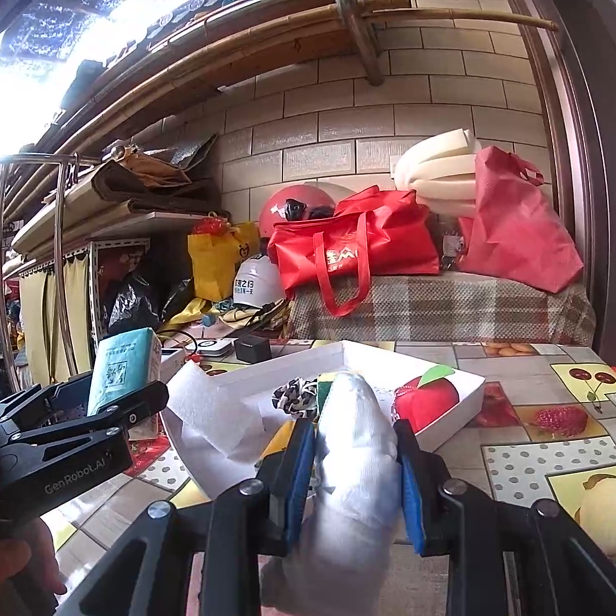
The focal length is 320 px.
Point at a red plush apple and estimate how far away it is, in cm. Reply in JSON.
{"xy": [420, 404], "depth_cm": 28.6}
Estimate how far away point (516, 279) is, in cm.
60.9
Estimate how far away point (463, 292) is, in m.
0.66
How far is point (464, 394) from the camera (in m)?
0.35
